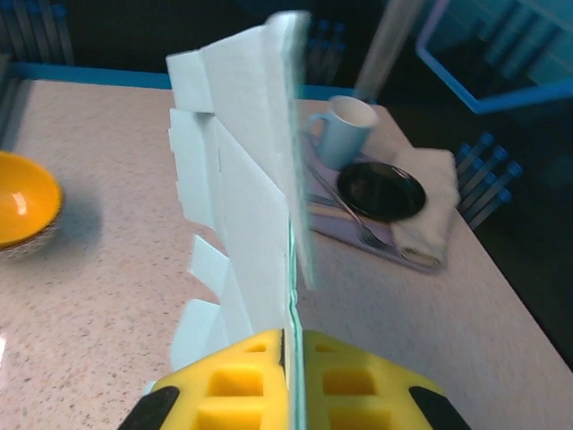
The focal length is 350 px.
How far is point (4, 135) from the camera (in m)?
0.493
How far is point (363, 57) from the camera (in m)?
0.813
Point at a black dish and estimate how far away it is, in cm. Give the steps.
Position in the image: (379, 190)
Endpoints: (338, 177), (422, 206)
Apparent size = sqrt((422 - 338)^2 + (206 - 177)^2) = 89 px
Actual size ≈ 14.3 cm
Distance = focal length * actual size / apparent size = 350 * 14.3 / 89 = 56.2 cm
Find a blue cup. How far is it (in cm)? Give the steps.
Position in the image: (351, 118)
Endpoints: (316, 151), (370, 106)
Apparent size = sqrt((370 - 316)^2 + (151 - 106)^2) = 70 px
Actual size ≈ 11.5 cm
Distance = focal length * actual size / apparent size = 350 * 11.5 / 70 = 57.5 cm
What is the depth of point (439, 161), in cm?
62.6
